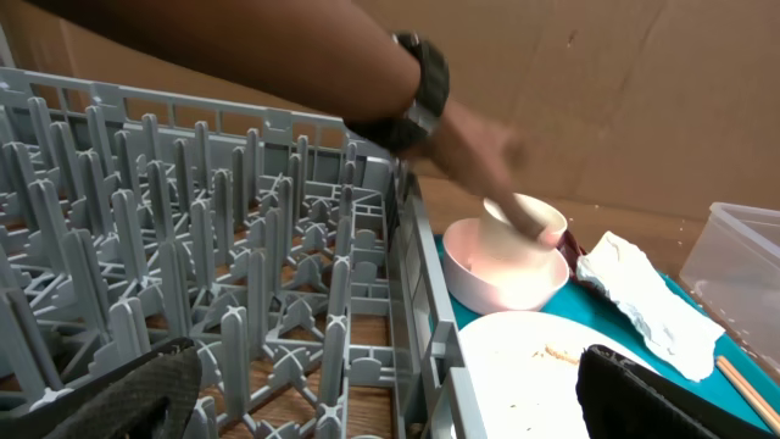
**If the gripper slid straight sideways into the white cup, which side of the white cup, as the camera sees it, would take the hit, left or right?**
left

**Which sideways direction, right or left, would bring the gripper nearer to the white cup as the camera sees it?**
right

